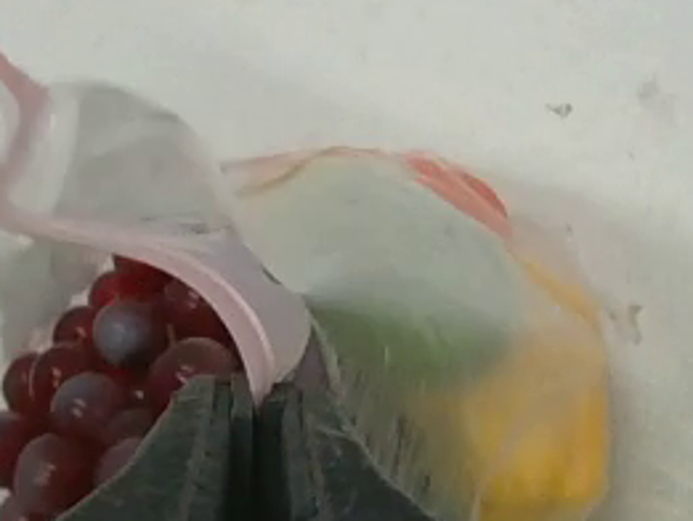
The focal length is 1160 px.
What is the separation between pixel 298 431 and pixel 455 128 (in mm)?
399

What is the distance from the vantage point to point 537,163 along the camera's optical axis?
0.49m

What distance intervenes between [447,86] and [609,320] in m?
0.13

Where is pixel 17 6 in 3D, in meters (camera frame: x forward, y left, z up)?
(0.589, 0.171, 0.132)

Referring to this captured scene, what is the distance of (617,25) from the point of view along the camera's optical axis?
1.636ft

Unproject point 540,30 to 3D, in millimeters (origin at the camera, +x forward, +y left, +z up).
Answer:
(508, -84, 100)

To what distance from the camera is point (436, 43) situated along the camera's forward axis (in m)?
0.52

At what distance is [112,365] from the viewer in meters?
0.21

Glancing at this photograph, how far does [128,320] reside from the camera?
0.21 meters

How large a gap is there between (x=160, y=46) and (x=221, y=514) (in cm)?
48.1

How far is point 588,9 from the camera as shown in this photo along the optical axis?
0.51m

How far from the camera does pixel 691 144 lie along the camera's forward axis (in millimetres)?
475

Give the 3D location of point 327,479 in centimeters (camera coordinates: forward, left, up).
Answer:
(10.3, 0.2, -2.0)

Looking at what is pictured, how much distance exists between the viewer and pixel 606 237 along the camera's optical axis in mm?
472

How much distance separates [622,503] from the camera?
439 mm
